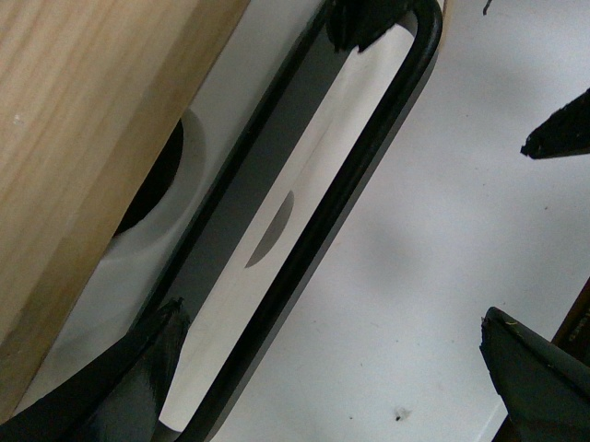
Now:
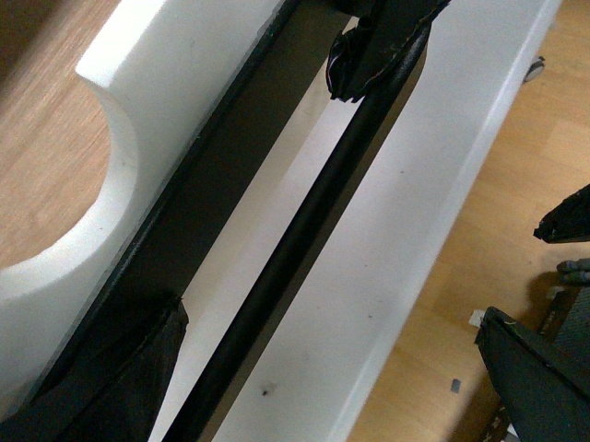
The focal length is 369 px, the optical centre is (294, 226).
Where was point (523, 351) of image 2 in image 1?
on the gripper
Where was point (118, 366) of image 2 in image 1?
on the gripper
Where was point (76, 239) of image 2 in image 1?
moved
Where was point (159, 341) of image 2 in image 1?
on the gripper
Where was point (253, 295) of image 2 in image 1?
on the gripper
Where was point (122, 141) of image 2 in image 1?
moved
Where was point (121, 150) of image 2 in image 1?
moved
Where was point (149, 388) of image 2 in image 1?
on the gripper
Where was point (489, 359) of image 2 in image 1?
on the gripper
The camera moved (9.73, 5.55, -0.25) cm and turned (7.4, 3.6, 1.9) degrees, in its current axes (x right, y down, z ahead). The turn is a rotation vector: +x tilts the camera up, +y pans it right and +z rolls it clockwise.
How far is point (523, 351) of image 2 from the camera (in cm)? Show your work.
Same point in image 1: it moves with the camera, so can't triangulate
Depth by eye ≈ 8.2 cm
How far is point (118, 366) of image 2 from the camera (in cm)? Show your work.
Same point in image 1: it moves with the camera, so can't triangulate
Depth by eye ≈ 7.3 cm
